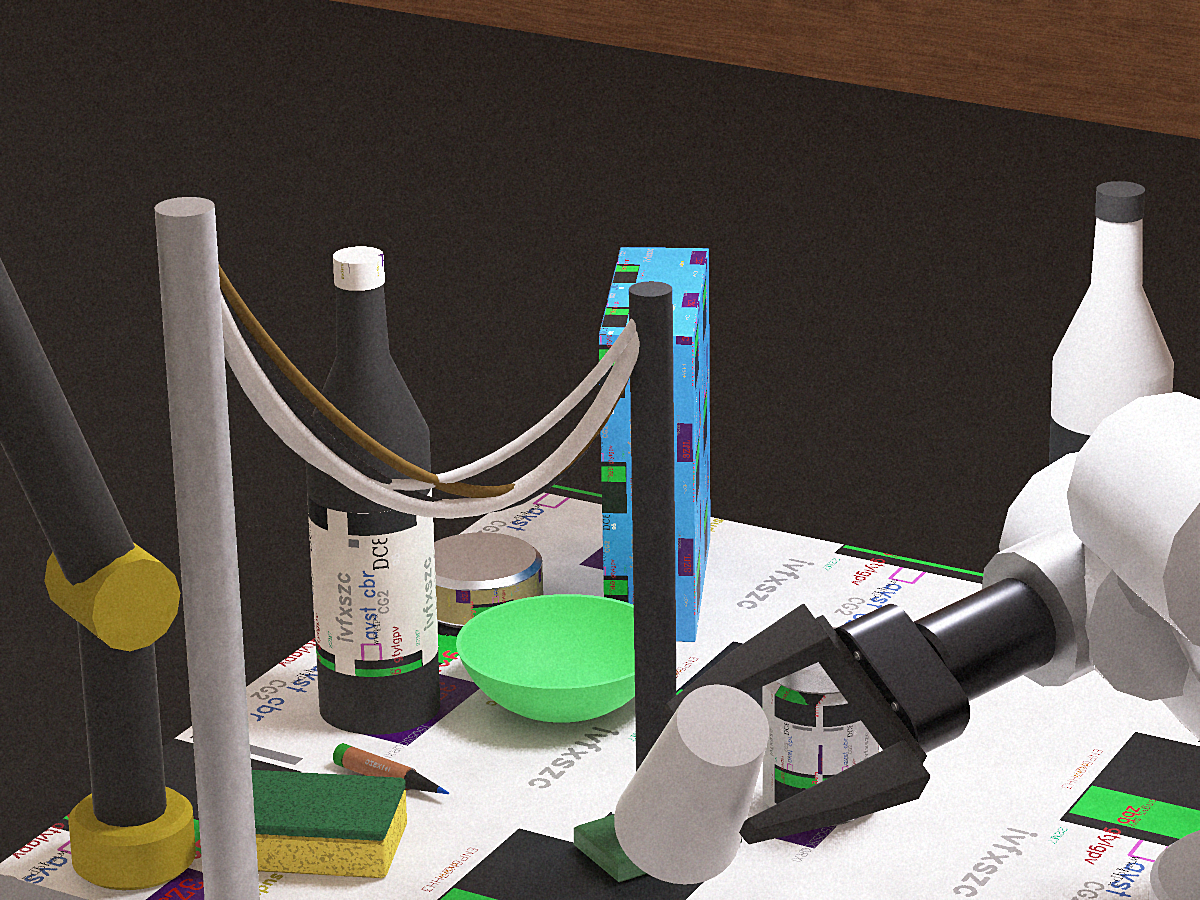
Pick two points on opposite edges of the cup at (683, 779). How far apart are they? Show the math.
Actual size ≈ 5.9 cm
Opposite edges: (639, 767), (751, 798)
Size in pixels = √((751 − 639)² + (798 − 767)²) = 116 px
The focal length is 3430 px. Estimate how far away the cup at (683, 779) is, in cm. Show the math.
Distance from the camera = focal length × actual size / size in pixels = 3430 × 5.9 / 116 = 174.5 cm
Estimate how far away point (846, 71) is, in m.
6.132
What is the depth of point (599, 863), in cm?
196.4
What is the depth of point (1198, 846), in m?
1.908
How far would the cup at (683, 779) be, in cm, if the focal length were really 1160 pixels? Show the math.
Distance from the camera = focal length × actual size / size in pixels = 1160 × 5.9 / 116 = 59.0 cm
